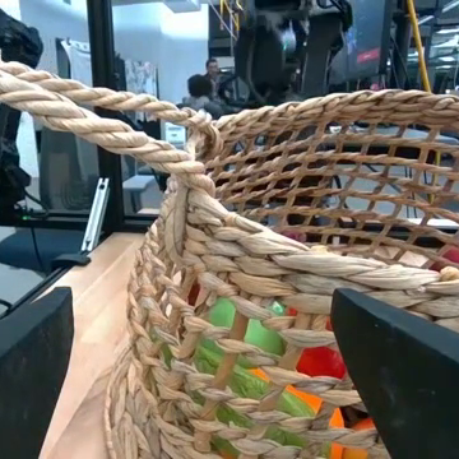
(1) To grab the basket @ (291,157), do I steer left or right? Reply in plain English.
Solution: Right, no doubt.
